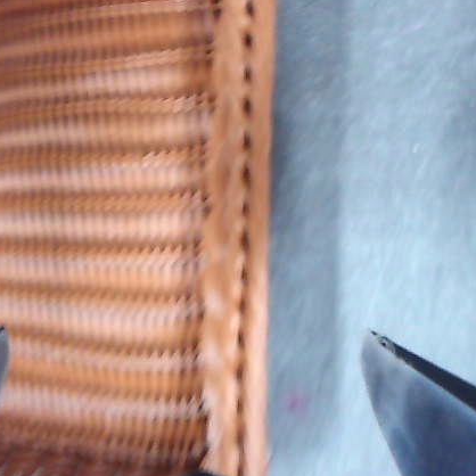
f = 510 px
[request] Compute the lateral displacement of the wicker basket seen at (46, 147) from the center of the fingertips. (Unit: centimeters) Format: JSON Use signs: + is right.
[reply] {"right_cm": -7.3}
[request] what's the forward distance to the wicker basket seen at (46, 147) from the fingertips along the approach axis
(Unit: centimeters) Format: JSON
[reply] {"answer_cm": 13.8}
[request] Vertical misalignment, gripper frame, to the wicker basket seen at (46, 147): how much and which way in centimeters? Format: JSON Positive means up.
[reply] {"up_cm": 2.4}
